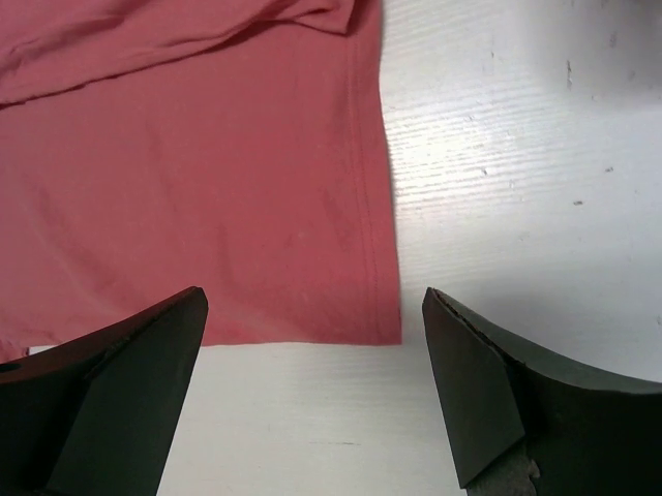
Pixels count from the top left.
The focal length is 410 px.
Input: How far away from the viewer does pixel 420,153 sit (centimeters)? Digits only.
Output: 24.3
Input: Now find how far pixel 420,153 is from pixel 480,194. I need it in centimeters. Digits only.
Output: 4.3
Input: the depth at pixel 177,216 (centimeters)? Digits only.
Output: 30.2
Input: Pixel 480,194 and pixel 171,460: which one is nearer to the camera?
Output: pixel 480,194
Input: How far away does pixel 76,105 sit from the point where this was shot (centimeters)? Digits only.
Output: 32.7
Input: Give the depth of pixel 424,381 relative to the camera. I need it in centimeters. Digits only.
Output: 25.5
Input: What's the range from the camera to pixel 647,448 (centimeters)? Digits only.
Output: 5.1
